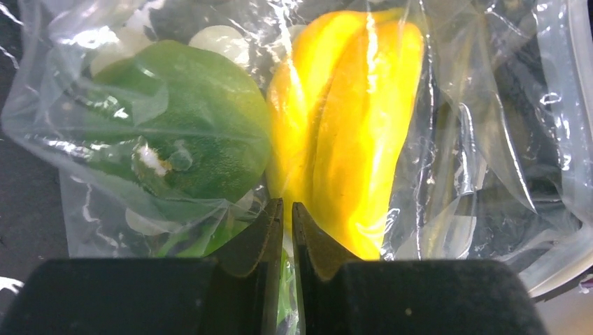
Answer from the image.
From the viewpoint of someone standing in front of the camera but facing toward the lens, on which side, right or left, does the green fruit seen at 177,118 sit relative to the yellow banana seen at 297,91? right
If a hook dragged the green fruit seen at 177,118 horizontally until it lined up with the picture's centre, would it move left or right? right
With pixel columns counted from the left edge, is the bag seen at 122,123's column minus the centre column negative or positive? negative
